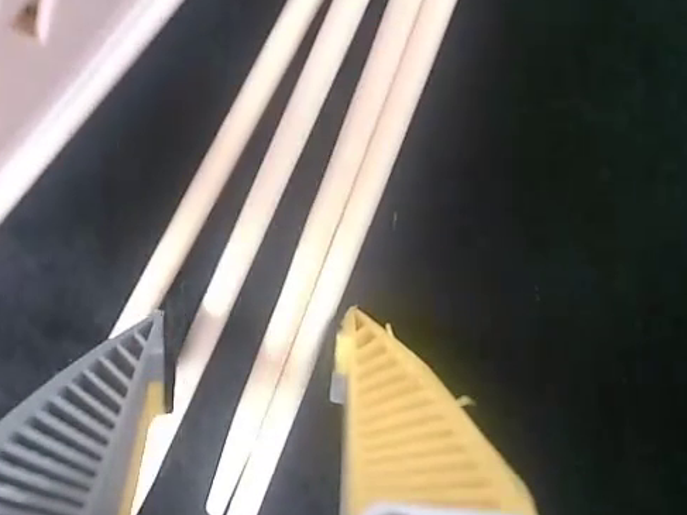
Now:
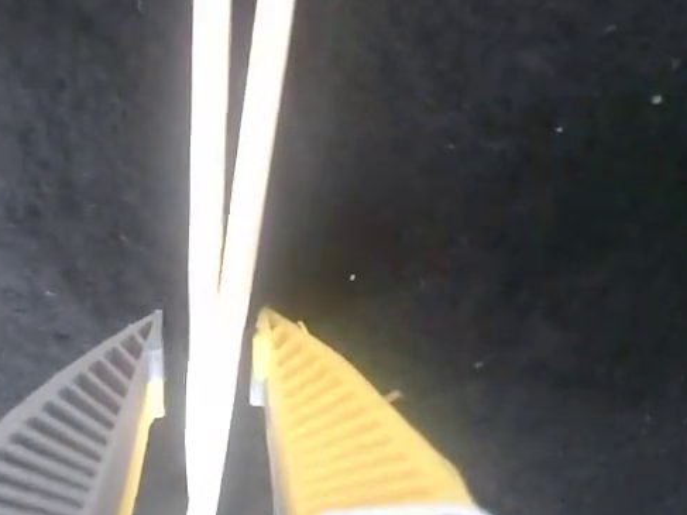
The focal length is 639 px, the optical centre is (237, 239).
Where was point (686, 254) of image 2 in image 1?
out of view
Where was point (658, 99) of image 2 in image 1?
out of view
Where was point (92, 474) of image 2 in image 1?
on the gripper
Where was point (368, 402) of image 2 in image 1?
on the gripper
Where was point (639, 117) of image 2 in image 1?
out of view
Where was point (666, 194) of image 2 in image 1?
out of view
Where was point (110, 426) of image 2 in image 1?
on the gripper
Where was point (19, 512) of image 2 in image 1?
on the gripper
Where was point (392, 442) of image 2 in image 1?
on the gripper
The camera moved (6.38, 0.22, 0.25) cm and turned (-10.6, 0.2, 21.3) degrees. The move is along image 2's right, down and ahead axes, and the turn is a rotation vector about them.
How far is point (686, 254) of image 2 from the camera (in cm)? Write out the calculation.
In image 1: out of view, so can't triangulate
Estimated depth ≈ 11.6 cm
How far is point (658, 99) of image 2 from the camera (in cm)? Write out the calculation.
In image 1: out of view, so can't triangulate
Estimated depth ≈ 10.9 cm
